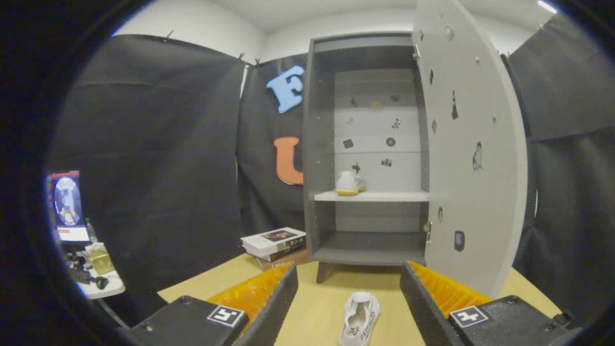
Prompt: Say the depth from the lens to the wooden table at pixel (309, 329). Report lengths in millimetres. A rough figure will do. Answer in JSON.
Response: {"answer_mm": 355}

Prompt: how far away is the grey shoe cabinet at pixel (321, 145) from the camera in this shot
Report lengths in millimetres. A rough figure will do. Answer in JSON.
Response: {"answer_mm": 693}

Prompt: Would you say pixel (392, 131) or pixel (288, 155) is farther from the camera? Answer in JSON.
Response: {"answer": "pixel (288, 155)"}

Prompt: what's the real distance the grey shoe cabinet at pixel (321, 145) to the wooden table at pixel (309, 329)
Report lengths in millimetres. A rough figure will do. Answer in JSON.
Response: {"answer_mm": 625}

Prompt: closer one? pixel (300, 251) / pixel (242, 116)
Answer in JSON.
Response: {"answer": "pixel (300, 251)"}

